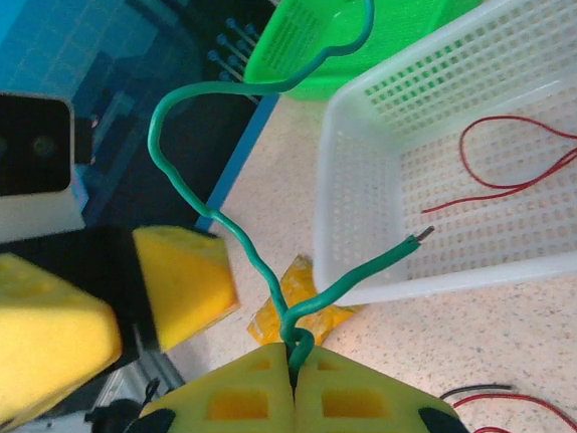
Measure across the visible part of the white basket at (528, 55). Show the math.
Real span ≈ 23.9 cm
Edges: (321, 140), (569, 140)
Apparent span = 569 − 321 = 248 px
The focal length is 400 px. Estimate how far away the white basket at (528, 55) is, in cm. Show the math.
Distance = focal length × real span ÷ apparent span = 400 × 23.9 ÷ 248 = 38.5 cm
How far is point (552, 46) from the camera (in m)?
0.367
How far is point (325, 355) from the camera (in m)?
0.084
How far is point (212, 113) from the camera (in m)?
0.786
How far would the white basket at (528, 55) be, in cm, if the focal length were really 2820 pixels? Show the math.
Distance = focal length × real span ÷ apparent span = 2820 × 23.9 ÷ 248 = 271.8 cm
